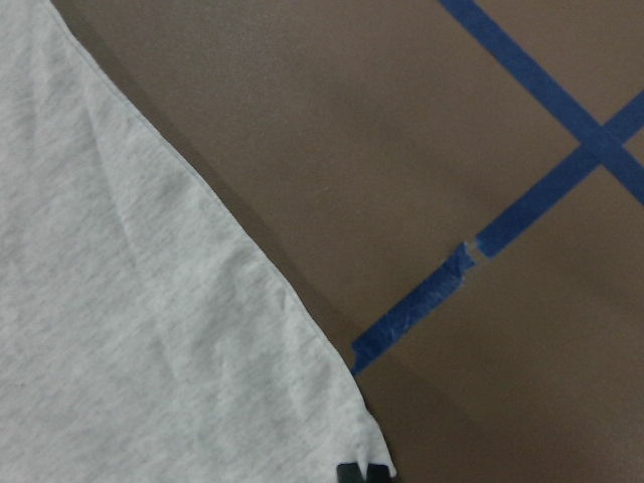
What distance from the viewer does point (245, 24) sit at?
7.59 inches

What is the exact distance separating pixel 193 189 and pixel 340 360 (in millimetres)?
88

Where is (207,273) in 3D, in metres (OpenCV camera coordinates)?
(-0.045, 0.013, 0.180)

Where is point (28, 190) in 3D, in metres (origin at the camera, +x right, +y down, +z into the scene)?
(-0.122, -0.021, 0.193)

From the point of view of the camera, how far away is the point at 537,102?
176 mm

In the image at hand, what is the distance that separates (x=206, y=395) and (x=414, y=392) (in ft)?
0.25

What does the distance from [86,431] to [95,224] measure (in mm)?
80

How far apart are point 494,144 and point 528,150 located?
13mm

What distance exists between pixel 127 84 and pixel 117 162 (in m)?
0.04

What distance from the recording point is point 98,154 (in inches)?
7.54

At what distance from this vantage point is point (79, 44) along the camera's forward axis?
198 mm

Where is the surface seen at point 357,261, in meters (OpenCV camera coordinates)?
(0.013, 0.008, 0.176)

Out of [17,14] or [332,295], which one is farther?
[17,14]

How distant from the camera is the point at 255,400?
0.567ft

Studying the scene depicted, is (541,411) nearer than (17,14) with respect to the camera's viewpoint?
Yes

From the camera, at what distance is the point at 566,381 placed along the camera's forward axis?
0.16 meters

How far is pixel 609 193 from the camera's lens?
0.17m

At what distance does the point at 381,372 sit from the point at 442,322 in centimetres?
2.9

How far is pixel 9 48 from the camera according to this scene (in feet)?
0.67

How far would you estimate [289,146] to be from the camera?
0.18 metres

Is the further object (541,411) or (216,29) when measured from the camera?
(216,29)
